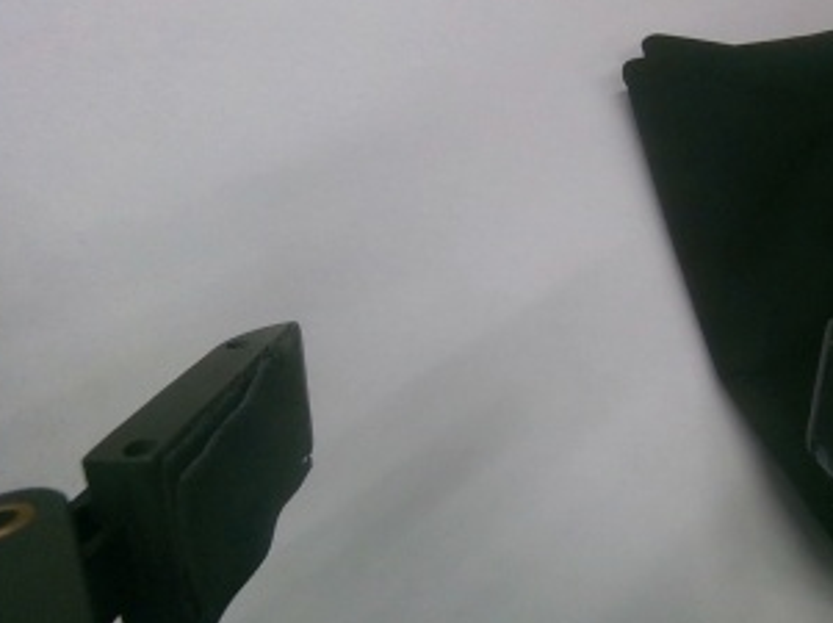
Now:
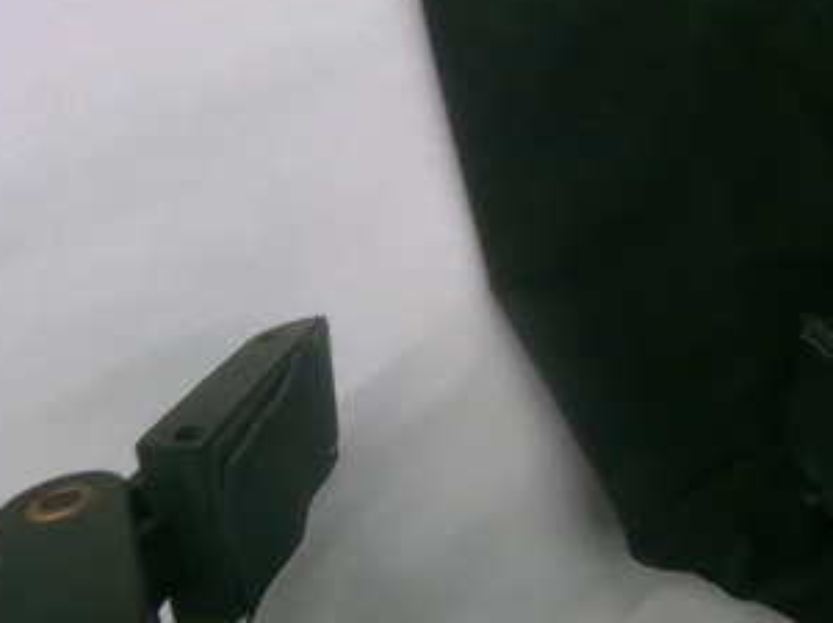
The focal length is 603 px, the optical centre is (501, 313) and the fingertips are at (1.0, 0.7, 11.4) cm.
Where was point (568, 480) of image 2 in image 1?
[800, 540]
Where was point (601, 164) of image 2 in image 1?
[793, 280]
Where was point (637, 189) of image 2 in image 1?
[823, 301]
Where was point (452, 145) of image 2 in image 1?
[677, 266]
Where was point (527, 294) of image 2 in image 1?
[756, 388]
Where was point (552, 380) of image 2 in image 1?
[788, 464]
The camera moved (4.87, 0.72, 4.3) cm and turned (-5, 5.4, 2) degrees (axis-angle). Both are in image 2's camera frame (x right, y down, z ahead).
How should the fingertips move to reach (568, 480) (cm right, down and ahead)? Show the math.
Match in image 1: (800, 540)
Lens distortion: small
Corrected for the turn = (800, 540) rotated by (5, -5.4, -2) degrees = (732, 465)
Shift in x = 732 - 568 = 164 px
Pixels from centre = 732 - 501 = 231 px
Depth = (focal length * move right - pixels from centre * move ahead) / shift = (603 * 4.87 - 231 * 4.3) / 164 = (2936.61 - 993.3) / 164 = 1943.31 / 164 = 11.8 cm
Right of the camera = (x - centre x) * depth / focal length = (568 - 501) * 11.8 / 603 = 1.3 cm
Down from the camera = (y - centre y) * depth / focal length = (480 - 313) * 11.8 / 603 = 3.3 cm
From the fingertips = (right, down, depth) - fingertips = (1.3, 3.3, 11.8) - (1.0, 0.7, 11.4) = (0.3, 2.6, 0.4) cm
If I closed now, would that point be between the fingertips? no
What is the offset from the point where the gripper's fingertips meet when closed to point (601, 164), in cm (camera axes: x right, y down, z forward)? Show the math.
Match in image 1: (793, 280)
Lens distortion: small
Corrected for the turn = (793, 280) rotated by (5, -5.4, -2) degrees = (726, 220)
Shift in x = 726 - 601 = 125 px
Pixels from centre = 726 - 501 = 225 px
Depth = (focal length * move right - pixels from centre * move ahead) / shift = (603 * 4.87 - 225 * 4.3) / 125 = (2936.61 - 967.5) / 125 = 1969.11 / 125 = 15.8 cm
Right of the camera = (x - centre x) * depth / focal length = (601 - 501) * 15.8 / 603 = 2.6 cm
Down from the camera = (y - centre y) * depth / focal length = (164 - 313) * 15.8 / 603 = -3.9 cm
From the fingertips = (right, down, depth) - fingertips = (2.6, -3.9, 15.8) - (1.0, 0.7, 11.4) = (1.6, -4.6, 4.4) cm
If I closed now, would that point be between the fingertips? no
